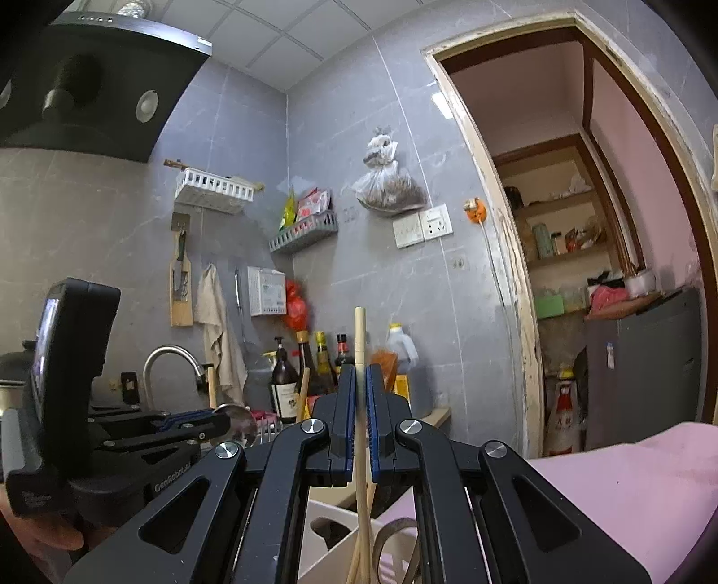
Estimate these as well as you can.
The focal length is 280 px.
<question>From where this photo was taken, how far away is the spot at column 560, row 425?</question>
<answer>around 1098 mm</answer>
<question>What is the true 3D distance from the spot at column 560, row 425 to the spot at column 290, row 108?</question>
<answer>around 2228 mm</answer>
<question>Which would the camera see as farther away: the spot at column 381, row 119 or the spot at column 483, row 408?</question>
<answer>the spot at column 381, row 119</answer>
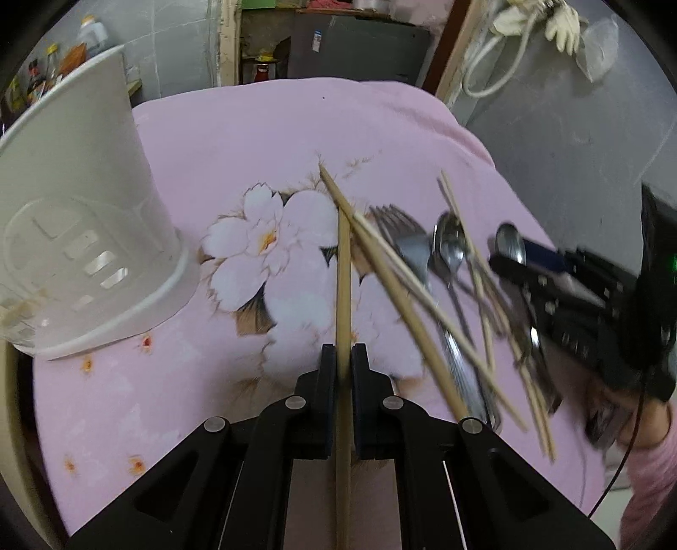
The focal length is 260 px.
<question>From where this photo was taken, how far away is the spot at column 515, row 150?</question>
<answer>around 606 mm</answer>
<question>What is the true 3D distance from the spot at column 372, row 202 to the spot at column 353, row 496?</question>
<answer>around 185 mm</answer>
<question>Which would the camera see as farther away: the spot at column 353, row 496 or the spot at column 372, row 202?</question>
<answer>the spot at column 372, row 202</answer>
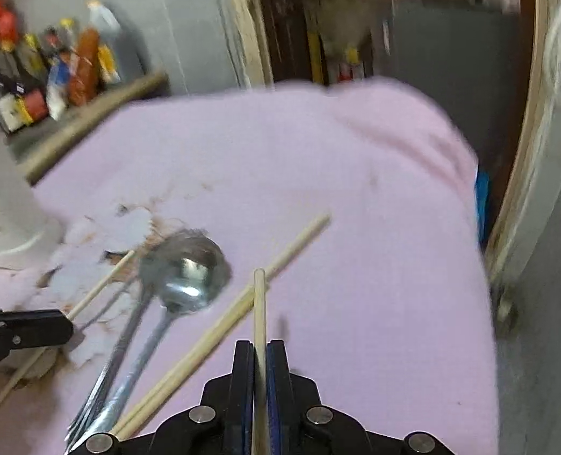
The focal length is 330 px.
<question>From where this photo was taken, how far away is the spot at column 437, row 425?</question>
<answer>around 106 mm</answer>
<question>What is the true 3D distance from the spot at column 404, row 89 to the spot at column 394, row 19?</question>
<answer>around 732 mm</answer>
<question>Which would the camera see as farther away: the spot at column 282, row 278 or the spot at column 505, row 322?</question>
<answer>the spot at column 505, row 322</answer>
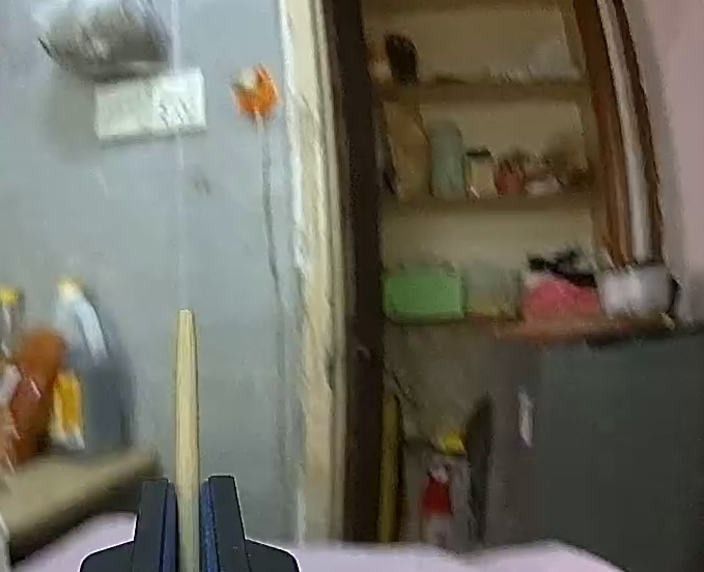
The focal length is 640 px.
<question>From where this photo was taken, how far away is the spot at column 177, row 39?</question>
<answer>around 852 mm</answer>
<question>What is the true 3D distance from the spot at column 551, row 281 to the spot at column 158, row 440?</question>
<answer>around 1330 mm</answer>
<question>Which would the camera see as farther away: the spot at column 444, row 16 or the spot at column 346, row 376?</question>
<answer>the spot at column 444, row 16</answer>
